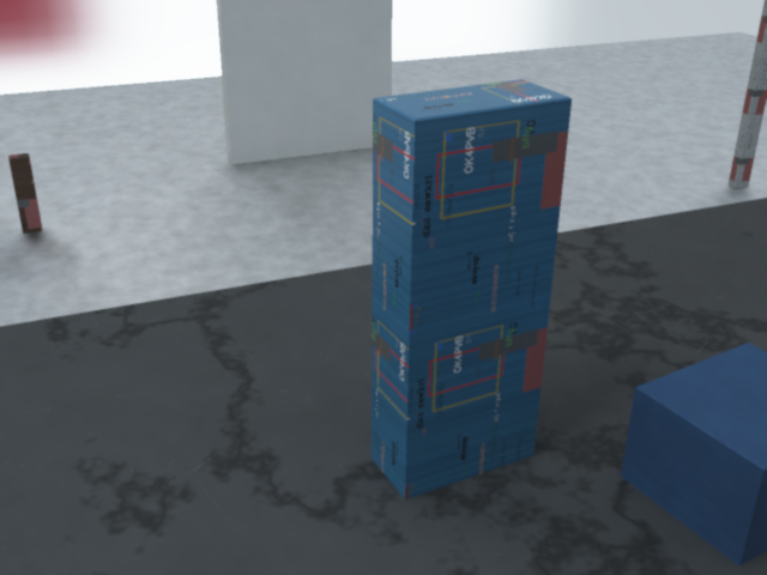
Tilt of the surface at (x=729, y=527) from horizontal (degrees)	90°
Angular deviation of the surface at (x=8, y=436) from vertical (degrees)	90°
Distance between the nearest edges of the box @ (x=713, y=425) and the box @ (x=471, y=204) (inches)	1.8 inches
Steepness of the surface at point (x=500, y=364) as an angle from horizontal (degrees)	90°
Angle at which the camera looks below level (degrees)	27°
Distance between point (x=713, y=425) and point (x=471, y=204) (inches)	5.9 inches
